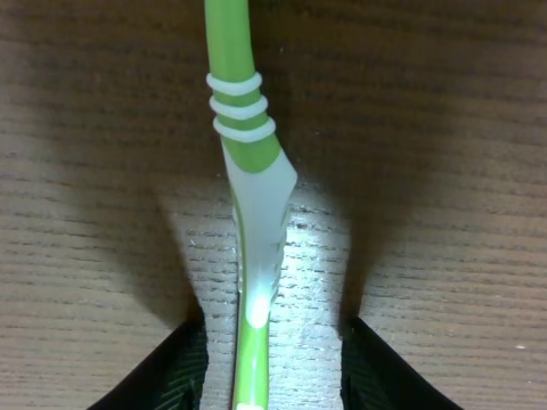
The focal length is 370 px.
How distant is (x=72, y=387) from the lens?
0.347 feet

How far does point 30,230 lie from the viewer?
0.247 feet

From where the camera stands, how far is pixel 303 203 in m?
0.07

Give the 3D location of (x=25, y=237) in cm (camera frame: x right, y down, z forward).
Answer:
(-5.2, 0.7, 7.6)

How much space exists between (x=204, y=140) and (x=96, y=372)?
0.08 m

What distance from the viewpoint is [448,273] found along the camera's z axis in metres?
0.09

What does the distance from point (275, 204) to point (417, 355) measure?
0.235 feet

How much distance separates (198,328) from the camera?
0.09 metres

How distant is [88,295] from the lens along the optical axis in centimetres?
8.6

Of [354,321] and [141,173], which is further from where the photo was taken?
[354,321]

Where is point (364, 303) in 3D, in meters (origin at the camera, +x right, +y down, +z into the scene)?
(0.022, 0.024, 0.092)

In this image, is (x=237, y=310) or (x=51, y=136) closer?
(x=51, y=136)

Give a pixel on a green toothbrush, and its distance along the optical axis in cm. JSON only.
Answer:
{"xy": [243, 148], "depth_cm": 5.7}

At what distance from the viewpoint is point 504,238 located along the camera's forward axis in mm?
83

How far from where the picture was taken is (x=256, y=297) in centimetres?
7.5

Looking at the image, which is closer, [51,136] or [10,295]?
[51,136]

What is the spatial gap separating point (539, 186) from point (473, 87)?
28mm

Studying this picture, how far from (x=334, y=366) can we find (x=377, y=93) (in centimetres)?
7.7
